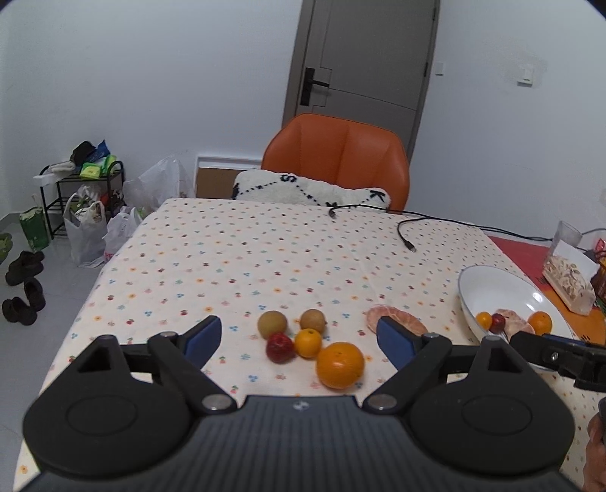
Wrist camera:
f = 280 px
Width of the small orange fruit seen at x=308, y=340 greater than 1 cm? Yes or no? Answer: Yes
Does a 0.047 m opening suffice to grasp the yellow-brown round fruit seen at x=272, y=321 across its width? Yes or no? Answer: Yes
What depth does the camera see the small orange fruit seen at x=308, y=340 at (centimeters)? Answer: 22.9 cm or so.
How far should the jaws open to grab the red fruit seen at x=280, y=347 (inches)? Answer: About 0.9 in.
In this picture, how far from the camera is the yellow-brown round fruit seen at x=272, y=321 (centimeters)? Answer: The yellow-brown round fruit seen at x=272, y=321 sits about 24.0 cm away.
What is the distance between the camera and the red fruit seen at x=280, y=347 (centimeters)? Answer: The depth is 22.2 cm.
